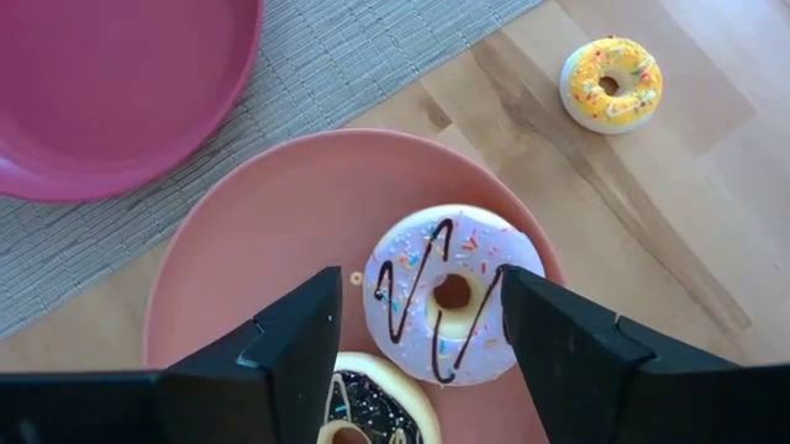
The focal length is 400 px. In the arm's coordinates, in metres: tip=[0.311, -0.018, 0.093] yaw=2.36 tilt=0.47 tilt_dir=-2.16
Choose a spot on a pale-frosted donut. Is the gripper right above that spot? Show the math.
Pale-frosted donut: at (444, 296)
Spot straight below the gripper: (434, 280)
Error right in the picture: about 0.004 m
Error up in the picture: about -0.007 m
Picture right, in the arm's axes = (cos(yaw), sin(yaw)) = (cos(2.36), sin(2.36)) = (-0.710, 0.704)
Picture up, in the arm's axes = (-sin(yaw), cos(yaw)) = (-0.704, -0.710)
Move = error right * picture right + error up * picture up = 0.004 * (-0.710, 0.704) + (-0.007) * (-0.704, -0.710) = (0.002, 0.008) m
New position = tip + move = (0.311, -0.018) + (0.002, 0.008) = (0.313, -0.010) m
Distance to move = sqrt(0.002^2 + 0.008^2) = 0.008 m
Lined up (within 0.02 m)? 0.008 < 0.02, so yes
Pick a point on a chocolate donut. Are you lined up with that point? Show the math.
Chocolate donut: at (359, 421)
Spot straight below the gripper: (434, 280)
Error right in the picture: about -0.033 m
Error up in the picture: about -0.061 m
Picture right, in the arm's axes = (cos(yaw), sin(yaw)) = (cos(2.36), sin(2.36)) = (-0.710, 0.704)
Picture up, in the arm's axes = (-sin(yaw), cos(yaw)) = (-0.704, -0.710)
Move = error right * picture right + error up * picture up = -0.033 * (-0.710, 0.704) + (-0.061) * (-0.704, -0.710) = (0.066, 0.020) m
New position = tip + move = (0.311, -0.018) + (0.066, 0.020) = (0.377, 0.002) m
Distance to move = sqrt(0.066^2 + 0.020^2) = 0.069 m
Lined up (within 0.02 m)? 0.069 >= 0.02, so no
